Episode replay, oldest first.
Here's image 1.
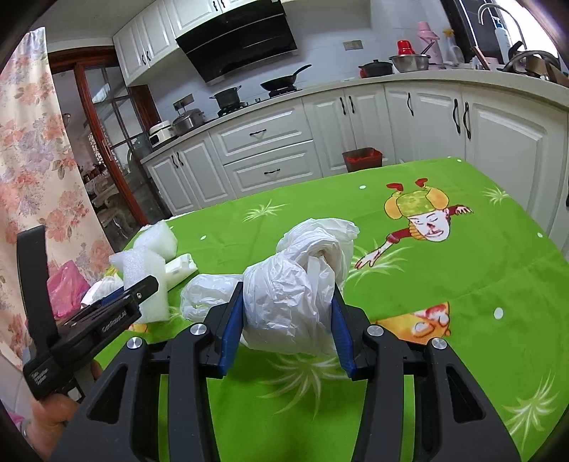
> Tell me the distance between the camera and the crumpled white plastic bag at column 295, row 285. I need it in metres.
about 0.10 m
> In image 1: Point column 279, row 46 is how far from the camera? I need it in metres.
about 1.36 m
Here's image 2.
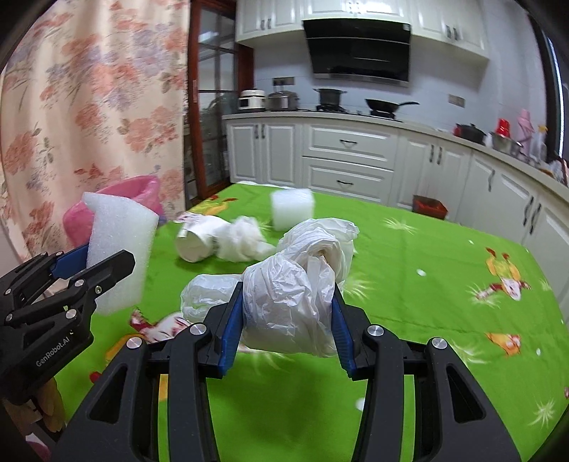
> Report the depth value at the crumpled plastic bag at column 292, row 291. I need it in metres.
about 0.10 m
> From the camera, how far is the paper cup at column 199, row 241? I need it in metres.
about 0.27 m
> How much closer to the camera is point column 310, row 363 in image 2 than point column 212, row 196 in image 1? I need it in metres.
1.68 m
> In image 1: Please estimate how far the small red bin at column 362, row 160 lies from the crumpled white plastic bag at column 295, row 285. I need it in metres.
about 1.38 m
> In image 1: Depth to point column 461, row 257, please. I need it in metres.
about 0.16 m
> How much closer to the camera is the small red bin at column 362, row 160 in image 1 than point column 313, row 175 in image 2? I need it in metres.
0.46 m
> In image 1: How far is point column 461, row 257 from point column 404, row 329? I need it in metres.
about 0.10 m
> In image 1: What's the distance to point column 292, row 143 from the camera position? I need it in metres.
about 1.50 m
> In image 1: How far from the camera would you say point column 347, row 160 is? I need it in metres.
about 1.35 m
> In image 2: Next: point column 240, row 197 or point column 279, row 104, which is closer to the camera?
point column 240, row 197
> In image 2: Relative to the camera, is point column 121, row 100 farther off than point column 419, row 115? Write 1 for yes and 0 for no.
0
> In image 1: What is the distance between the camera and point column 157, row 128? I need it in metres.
about 1.63 m
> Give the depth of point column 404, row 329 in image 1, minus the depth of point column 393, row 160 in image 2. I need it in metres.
-1.27 m
